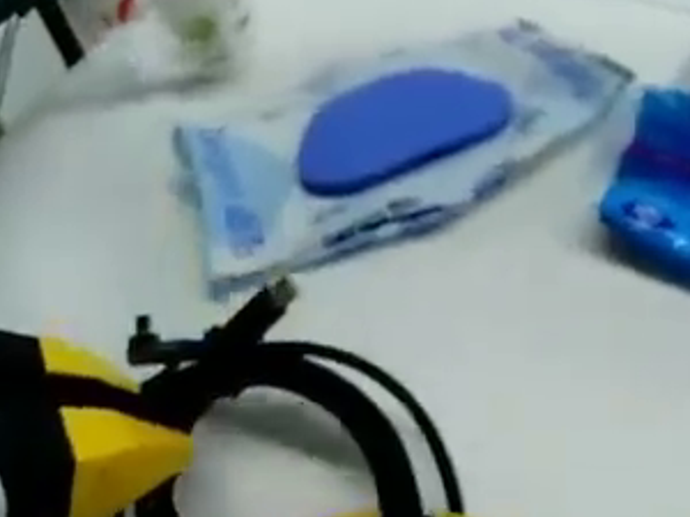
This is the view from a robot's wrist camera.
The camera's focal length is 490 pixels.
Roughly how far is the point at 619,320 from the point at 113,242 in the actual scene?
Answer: That's roughly 245 mm.
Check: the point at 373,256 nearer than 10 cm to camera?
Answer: No
